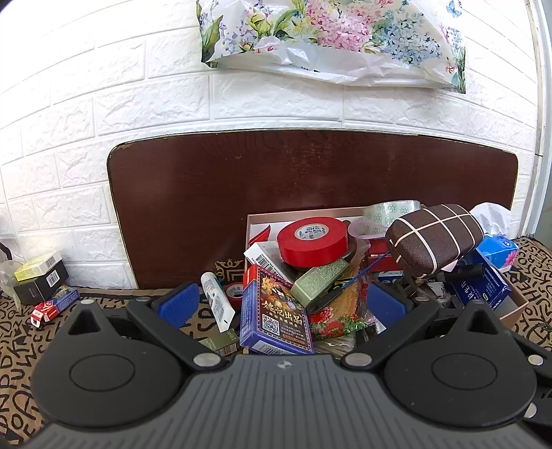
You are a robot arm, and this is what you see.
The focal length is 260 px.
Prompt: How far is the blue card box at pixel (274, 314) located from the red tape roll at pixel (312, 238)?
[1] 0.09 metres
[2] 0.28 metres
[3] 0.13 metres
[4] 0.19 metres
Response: [1]

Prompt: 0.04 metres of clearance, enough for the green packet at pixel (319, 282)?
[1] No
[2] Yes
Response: [2]

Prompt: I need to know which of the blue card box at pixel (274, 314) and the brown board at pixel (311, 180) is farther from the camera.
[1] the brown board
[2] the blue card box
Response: [1]

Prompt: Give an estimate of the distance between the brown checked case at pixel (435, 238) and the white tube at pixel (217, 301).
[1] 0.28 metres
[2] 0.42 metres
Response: [1]

